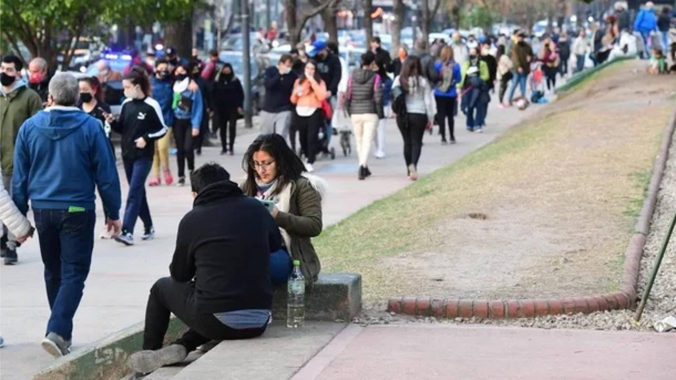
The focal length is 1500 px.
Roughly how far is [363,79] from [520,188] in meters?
5.10

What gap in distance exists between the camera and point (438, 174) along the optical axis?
1912 cm

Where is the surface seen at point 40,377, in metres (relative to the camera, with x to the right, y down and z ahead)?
(-1.69, 1.06, 8.50)

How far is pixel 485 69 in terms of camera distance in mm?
29797

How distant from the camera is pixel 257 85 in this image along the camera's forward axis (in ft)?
112

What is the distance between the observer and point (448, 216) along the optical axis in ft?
43.9

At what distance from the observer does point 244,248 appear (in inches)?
317

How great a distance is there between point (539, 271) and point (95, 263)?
4.54 metres

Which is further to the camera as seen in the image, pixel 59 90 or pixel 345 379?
pixel 59 90

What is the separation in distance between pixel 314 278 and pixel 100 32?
3496 centimetres

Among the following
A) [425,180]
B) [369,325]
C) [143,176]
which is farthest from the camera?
[425,180]

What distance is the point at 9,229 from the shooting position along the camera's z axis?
9.41 m

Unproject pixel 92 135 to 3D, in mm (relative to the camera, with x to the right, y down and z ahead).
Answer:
(-1553, -342, 9492)

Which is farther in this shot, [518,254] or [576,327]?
[518,254]

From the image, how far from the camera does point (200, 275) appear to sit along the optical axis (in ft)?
26.4

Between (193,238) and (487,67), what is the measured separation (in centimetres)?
2238

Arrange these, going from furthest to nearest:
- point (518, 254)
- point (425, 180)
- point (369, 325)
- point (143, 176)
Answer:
point (425, 180) > point (143, 176) > point (518, 254) > point (369, 325)

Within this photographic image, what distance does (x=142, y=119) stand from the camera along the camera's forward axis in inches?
571

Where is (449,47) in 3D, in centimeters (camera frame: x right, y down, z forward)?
(202, -258, 2719)

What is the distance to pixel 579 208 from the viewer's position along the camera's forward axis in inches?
531

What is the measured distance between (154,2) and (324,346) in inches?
718

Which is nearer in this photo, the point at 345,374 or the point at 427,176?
the point at 345,374

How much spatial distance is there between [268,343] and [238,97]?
16.5m
